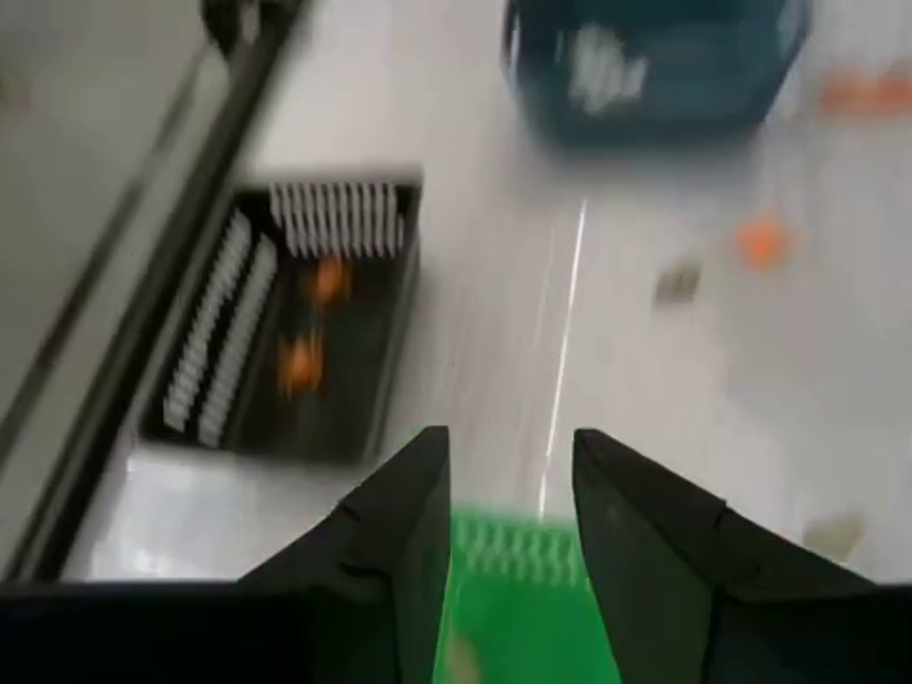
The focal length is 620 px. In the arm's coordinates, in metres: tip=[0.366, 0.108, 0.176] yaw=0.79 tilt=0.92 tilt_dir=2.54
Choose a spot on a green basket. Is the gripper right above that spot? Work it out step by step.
Green basket: at (521, 629)
Spot straight below the gripper: (574, 606)
Gap right in the image ≈ -0.023 m
Gap up in the image ≈ -0.008 m
Image right, in the arm's axes = (cos(yaw), sin(yaw)) = (cos(0.79), sin(0.79)) = (0.704, 0.710)
Image up, in the arm's axes = (-sin(yaw), cos(yaw)) = (-0.710, 0.704)
Move = gap right * image right + gap up * image up = -0.023 * (0.704, 0.710) + (-0.008) * (-0.710, 0.704) = (-0.011, -0.022) m
New position = tip + move = (0.366, 0.108) + (-0.011, -0.022) = (0.355, 0.086) m
Length of the move = sqrt((-0.011)^2 + (-0.022)^2) = 0.025 m
Lined up (within 0.02 m)? 0.025 >= 0.02, so no
